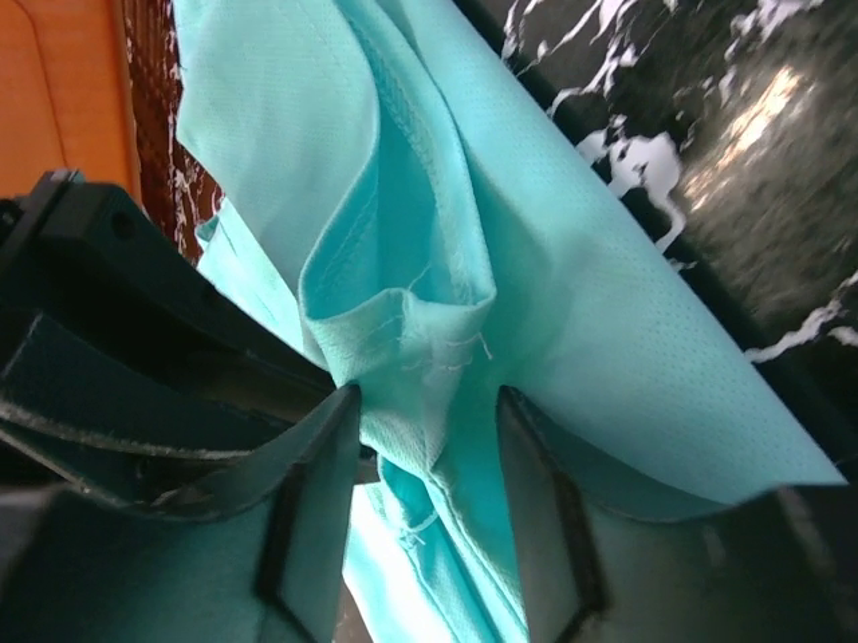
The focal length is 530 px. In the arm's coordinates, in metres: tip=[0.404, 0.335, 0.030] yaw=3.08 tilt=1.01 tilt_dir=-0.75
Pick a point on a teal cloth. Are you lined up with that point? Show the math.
Teal cloth: at (412, 227)
Where the gripper would land if it went straight down: (428, 395)
Offset right in the image: about -0.006 m
Offset up in the image: about 0.047 m
Image right, in the arm's axes = (cos(yaw), sin(yaw)) = (cos(3.08), sin(3.08)) = (-0.998, 0.062)
Image up, in the arm's axes = (-sin(yaw), cos(yaw)) = (-0.062, -0.998)
Move = offset right * image right + offset up * image up = -0.006 * (-0.998, 0.062) + 0.047 * (-0.062, -0.998) = (0.003, -0.047) m
Goal = tip + move = (0.404, 0.335) + (0.003, -0.047) = (0.407, 0.288) m
Length of the move = sqrt(0.003^2 + (-0.047)^2) = 0.047 m
Lined up (within 0.02 m)? 0.047 >= 0.02, so no
